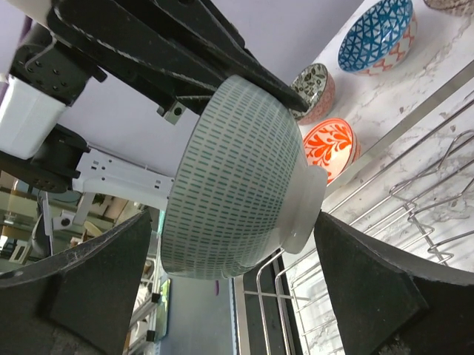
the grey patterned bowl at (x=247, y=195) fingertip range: 0.038m
